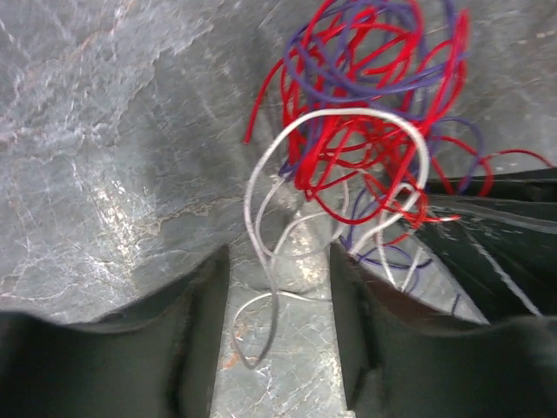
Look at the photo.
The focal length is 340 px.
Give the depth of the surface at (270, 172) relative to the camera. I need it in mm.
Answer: It's about 165 mm away.
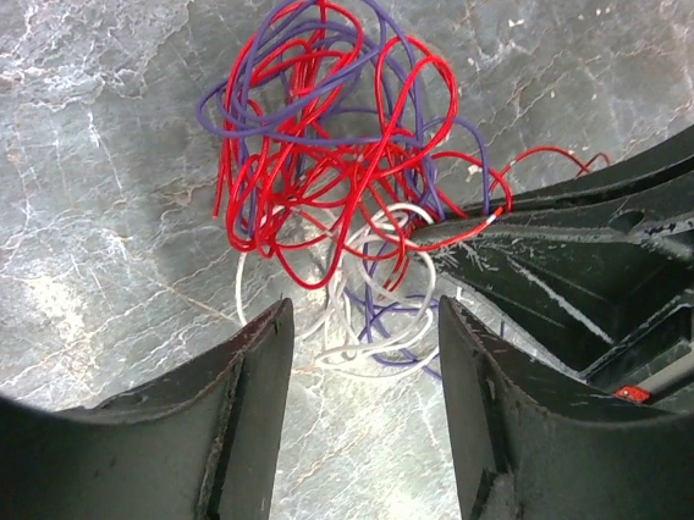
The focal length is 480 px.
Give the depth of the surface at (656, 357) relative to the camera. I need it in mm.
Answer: It's about 132 mm away.
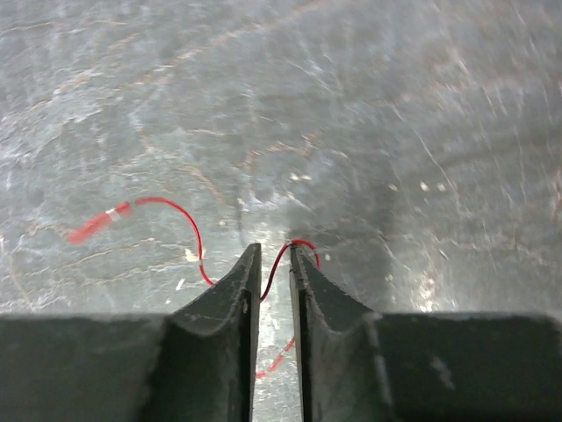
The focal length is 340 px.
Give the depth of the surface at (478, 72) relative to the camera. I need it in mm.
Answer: It's about 148 mm away.
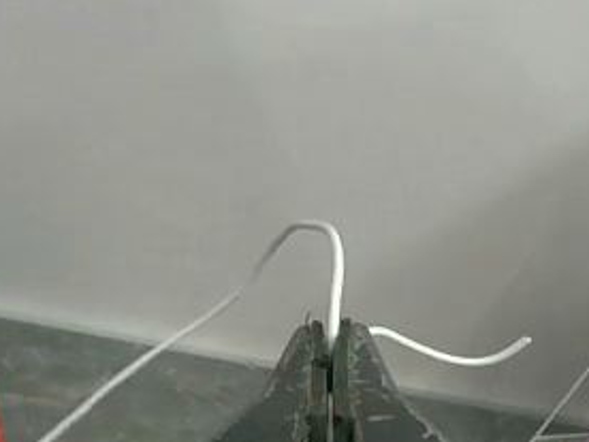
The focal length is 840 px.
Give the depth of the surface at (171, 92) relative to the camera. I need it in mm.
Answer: It's about 856 mm away.
